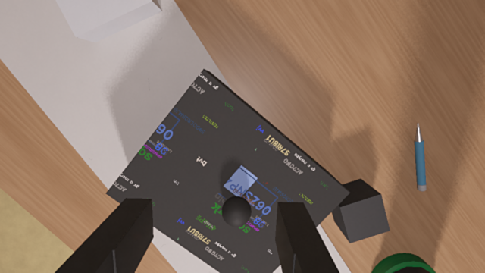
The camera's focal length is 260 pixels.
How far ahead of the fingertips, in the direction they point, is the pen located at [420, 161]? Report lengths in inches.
about 7.7 inches
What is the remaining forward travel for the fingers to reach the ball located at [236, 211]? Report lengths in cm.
about 10.6 centimeters
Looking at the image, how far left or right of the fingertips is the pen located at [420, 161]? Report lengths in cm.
24.1 centimeters to the right
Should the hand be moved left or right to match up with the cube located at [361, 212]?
right
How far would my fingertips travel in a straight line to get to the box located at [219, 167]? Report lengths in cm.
about 13.5 centimeters
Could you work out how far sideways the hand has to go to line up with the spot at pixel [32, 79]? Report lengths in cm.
22.8 centimeters to the left
